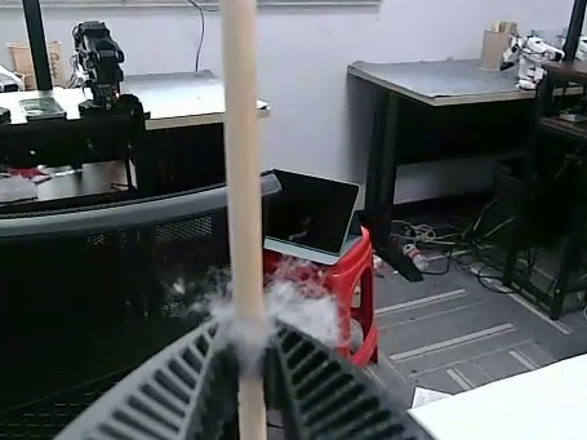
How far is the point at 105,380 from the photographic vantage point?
67.1 cm

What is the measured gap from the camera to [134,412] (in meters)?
0.094

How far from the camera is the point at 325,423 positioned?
0.096m

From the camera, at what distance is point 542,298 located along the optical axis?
201.1 centimetres

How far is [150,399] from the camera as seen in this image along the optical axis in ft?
0.320

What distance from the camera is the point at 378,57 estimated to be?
226.0cm

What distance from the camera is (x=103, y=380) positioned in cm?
67.2
